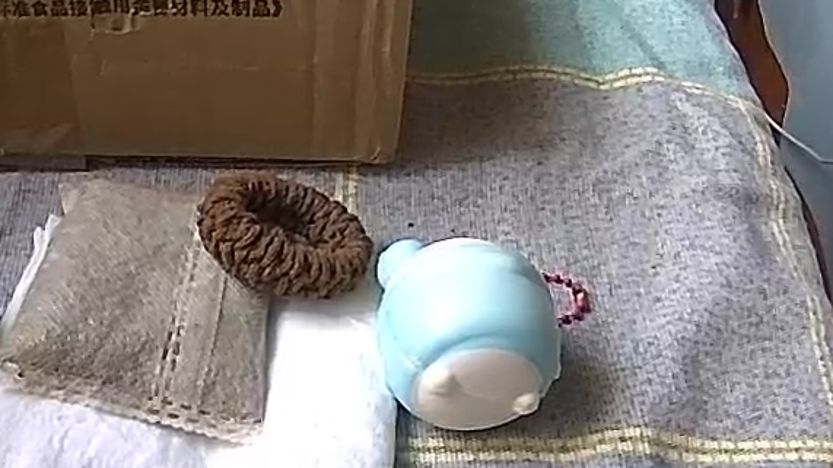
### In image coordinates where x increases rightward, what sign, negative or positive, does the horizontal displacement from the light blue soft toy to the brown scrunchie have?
negative

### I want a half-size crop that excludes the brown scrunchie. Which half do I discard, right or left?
left

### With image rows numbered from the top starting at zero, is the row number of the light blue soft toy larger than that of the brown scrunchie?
yes

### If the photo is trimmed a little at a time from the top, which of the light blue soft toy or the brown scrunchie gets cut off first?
the brown scrunchie

